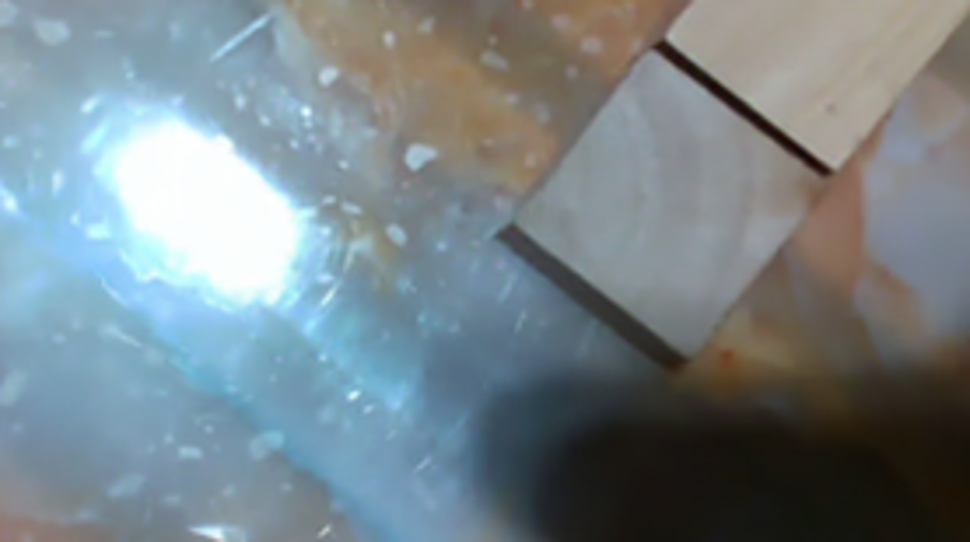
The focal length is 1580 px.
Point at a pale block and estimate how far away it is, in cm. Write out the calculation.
Location: (660, 218)
Edges: (590, 306), (739, 116)
Size in the image = sqrt((739 - 590)^2 + (306 - 116)^2) = 241 px
Actual size: about 3.1 cm
Depth = focal length * actual size / size in the image = 1580 * 3.1 / 241 = 20.3 cm
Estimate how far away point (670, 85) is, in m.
0.207
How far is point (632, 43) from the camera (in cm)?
23.8
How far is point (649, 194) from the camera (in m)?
0.207
